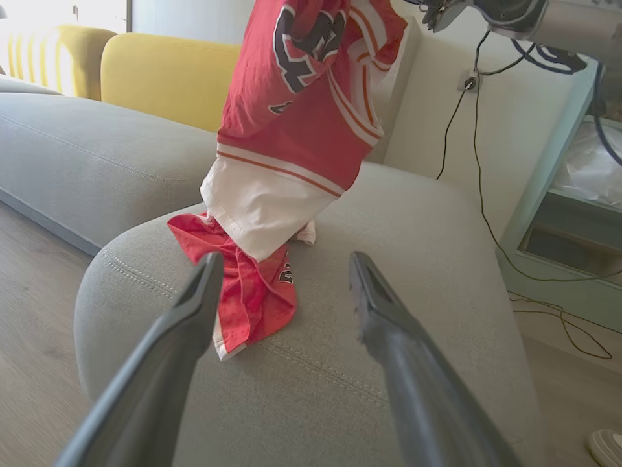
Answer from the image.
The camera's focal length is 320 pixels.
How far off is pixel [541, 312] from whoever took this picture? 1.245 m
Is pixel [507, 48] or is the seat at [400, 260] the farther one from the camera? pixel [507, 48]
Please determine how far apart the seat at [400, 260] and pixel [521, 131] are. 1.239 m
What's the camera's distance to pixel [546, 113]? 1.288 m
